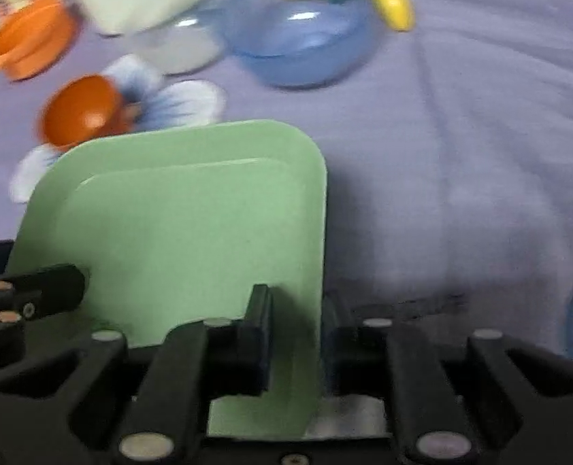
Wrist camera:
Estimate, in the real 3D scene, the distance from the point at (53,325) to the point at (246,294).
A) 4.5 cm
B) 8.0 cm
B)
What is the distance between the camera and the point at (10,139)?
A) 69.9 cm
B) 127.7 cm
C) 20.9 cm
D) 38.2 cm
D)
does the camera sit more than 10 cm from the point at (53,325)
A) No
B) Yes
B)
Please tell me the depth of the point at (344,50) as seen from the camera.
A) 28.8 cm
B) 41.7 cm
A)
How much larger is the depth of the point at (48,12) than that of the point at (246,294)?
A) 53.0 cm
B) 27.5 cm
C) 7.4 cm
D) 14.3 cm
B)
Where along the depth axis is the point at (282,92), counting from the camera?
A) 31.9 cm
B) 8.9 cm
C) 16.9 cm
A)
